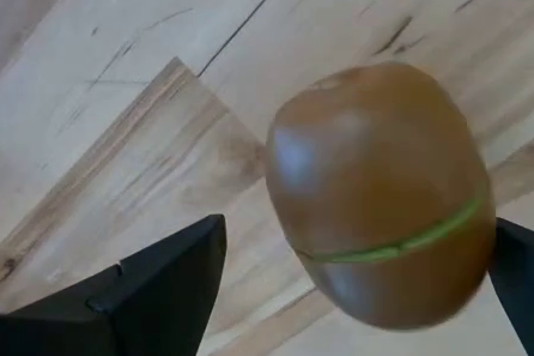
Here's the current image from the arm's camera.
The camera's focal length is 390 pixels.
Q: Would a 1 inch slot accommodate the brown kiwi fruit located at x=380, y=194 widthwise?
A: no
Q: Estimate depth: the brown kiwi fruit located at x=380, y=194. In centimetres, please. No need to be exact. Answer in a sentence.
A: The range from the camera to the brown kiwi fruit located at x=380, y=194 is 8 centimetres.
